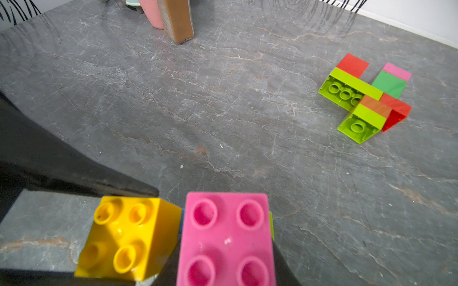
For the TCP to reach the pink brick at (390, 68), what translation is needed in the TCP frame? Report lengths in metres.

Relative to the gripper's fingertips, the pink brick at (390, 68) is positioned 0.225 m to the right, 0.075 m up and 0.177 m forward.

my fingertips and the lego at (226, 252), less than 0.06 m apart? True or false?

true

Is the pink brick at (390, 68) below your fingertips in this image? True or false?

False.

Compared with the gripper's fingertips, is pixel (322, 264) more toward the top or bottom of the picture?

Pixel (322, 264) is nearer the bottom of the picture than the gripper's fingertips.

